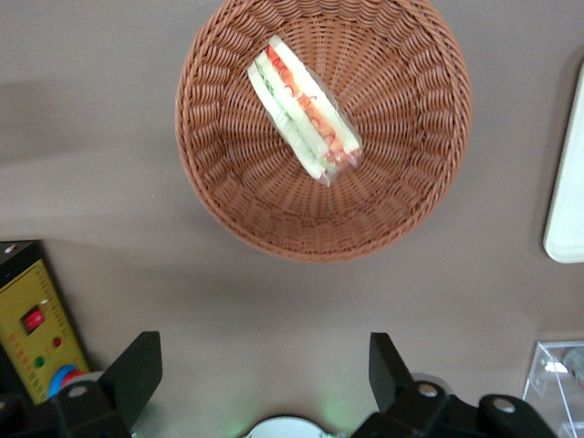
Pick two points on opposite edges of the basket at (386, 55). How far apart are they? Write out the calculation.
True size ≈ 29.0 cm
Opposite edges: (176, 130), (468, 130)
Size in the image = 468 - 176 = 292 px
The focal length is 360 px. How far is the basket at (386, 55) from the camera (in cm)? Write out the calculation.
Depth = focal length * true size / size in the image = 360 * 29.0 / 292 = 35.8 cm
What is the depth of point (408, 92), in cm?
37.3
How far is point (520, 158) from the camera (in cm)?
41.4
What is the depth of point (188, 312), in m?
0.523
